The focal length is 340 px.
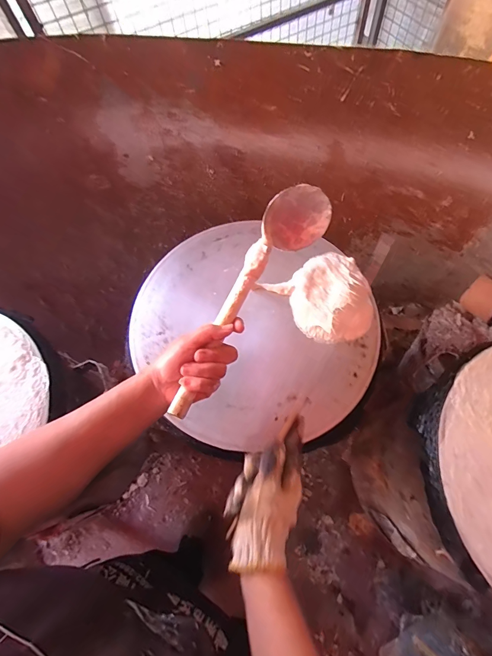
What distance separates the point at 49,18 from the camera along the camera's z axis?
85.0cm

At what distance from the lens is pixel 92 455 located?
36.6 cm

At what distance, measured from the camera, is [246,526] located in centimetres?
35.1

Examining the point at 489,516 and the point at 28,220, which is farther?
the point at 28,220

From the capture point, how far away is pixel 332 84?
1.770ft

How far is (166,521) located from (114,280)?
83.6 cm

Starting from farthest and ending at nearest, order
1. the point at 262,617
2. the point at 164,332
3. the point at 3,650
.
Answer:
the point at 164,332 > the point at 262,617 > the point at 3,650

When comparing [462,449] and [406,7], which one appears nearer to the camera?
[462,449]

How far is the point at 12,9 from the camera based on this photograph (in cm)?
80.2

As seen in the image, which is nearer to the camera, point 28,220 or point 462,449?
point 462,449

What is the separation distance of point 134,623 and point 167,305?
0.396 meters

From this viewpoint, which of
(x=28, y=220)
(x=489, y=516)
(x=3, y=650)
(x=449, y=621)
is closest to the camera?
(x=3, y=650)

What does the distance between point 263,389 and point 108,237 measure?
2.613ft

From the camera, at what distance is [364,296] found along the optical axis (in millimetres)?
525

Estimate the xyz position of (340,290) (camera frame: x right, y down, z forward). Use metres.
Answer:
(0.147, -0.059, 0.525)

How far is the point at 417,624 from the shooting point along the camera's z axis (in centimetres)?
76.6

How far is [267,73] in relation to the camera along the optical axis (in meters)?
0.560

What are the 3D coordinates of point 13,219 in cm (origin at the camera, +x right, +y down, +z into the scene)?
(-59.8, -28.0, 88.7)

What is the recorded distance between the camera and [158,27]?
962 millimetres

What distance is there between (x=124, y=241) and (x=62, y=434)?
33.07 inches

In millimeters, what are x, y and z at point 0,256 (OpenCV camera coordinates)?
(-658, -193, 926)

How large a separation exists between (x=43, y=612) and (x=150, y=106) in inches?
30.54

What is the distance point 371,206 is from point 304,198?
435 mm
